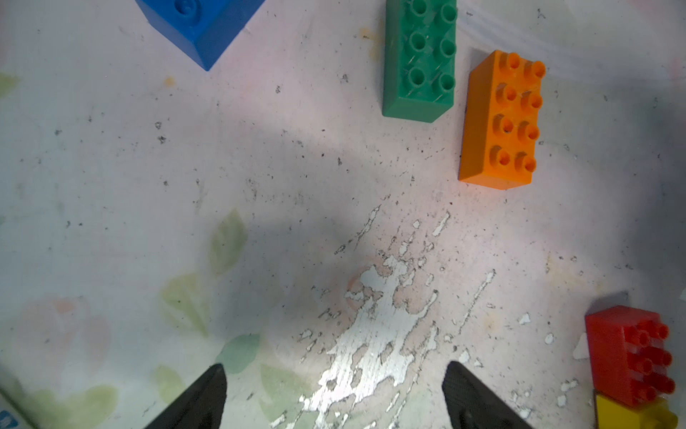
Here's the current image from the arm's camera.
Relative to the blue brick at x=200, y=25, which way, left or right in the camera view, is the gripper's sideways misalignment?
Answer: right
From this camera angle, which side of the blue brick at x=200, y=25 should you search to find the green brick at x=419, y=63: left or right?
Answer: right
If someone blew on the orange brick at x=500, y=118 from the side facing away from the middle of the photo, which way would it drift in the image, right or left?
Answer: left
